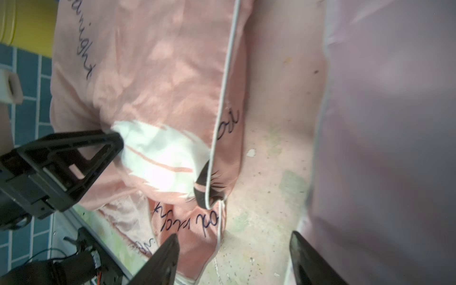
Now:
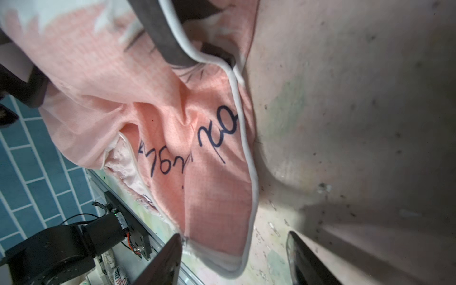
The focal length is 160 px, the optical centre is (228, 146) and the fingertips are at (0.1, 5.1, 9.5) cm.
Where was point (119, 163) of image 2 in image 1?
[116, 210]
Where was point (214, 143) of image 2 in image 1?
[204, 225]
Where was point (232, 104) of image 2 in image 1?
[217, 213]
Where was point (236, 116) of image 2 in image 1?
[218, 218]
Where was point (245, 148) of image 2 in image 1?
[220, 234]
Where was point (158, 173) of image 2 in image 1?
[164, 229]
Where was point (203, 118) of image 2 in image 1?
[202, 211]
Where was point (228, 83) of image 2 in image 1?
[218, 206]
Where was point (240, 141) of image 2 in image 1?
[217, 230]
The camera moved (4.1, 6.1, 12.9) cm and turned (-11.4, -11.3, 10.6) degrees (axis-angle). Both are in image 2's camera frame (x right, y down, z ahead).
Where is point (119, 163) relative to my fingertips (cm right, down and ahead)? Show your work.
In image 1: (116, 210)
Lens distortion: small
With the camera's turn undone = (116, 210) rotated by (11.4, 11.3, -10.6) degrees = (171, 185)
Parallax in x = 171 - 119 = 52 px
Pixels from centre = 171 - 228 = -57 px
Depth = (focal length * move right - pixels from centre * move ahead) / parallax = (160 * 4.1 - (-57) * 12.9) / 52 = (656 - (-735.3)) / 52 = 1391.3 / 52 = 26.8 cm
Right of the camera: about -18.4 cm
Down from the camera: about 2.7 cm
From the fingertips = (right, down, depth) - fingertips = (-18.4, 2.7, 26.8) - (0.1, 5.1, 9.5) = (-18.5, -2.4, 17.3) cm
Would closing now pinch that exact spot? no
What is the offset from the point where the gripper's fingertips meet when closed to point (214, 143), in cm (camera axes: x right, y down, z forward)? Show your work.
In image 1: (204, 225)
Lens distortion: small, but non-square pixels can throw off triangulation
Depth: about 10.4 cm
Right of the camera = (x - centre x) * depth / focal length = (214 - 228) * 10.4 / 160 = -0.9 cm
Down from the camera = (y - centre y) * depth / focal length = (143 - 146) * 10.4 / 160 = -0.2 cm
From the fingertips = (right, down, depth) - fingertips = (-0.9, -0.2, 10.4) - (0.1, 5.1, 9.5) = (-1.0, -5.3, 0.9) cm
Would closing now pinch that exact spot? no
